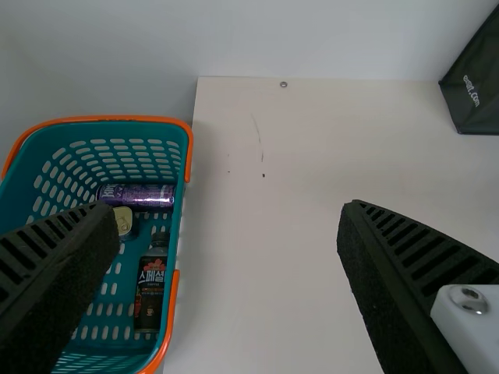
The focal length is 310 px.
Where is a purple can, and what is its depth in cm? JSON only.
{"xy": [143, 198], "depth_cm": 57.6}
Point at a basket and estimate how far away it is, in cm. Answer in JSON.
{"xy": [59, 161], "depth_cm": 52.8}
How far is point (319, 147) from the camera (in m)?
0.527
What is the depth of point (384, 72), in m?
0.583
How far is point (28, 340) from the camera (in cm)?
6.7
